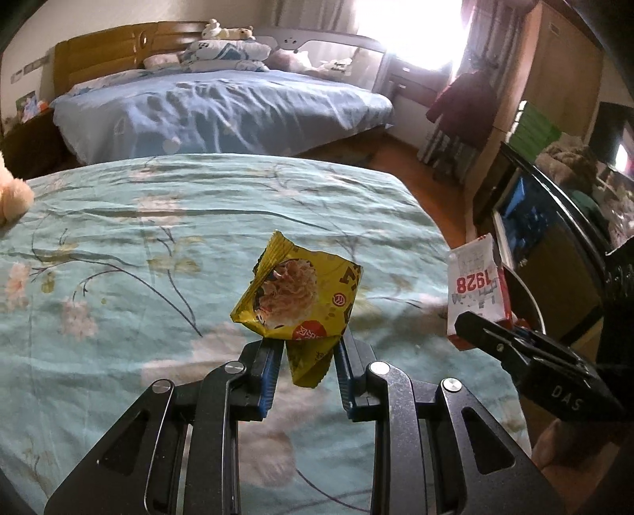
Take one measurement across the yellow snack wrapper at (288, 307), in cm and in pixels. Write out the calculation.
Physical size ≈ 4.3 cm
Opposite edges: (247, 290), (343, 331)
Size in the image = sqrt((343 - 247)^2 + (331 - 290)^2) = 104 px
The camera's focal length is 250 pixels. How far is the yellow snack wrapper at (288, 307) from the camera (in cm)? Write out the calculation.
Depth = focal length * physical size / size in the image = 250 * 4.3 / 104 = 10.3 cm
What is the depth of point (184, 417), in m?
0.062
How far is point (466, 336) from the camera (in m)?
0.126
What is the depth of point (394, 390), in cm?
6.6
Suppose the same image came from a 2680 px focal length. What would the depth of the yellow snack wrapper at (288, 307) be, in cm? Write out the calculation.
Depth = focal length * physical size / size in the image = 2680 * 4.3 / 104 = 110.8 cm
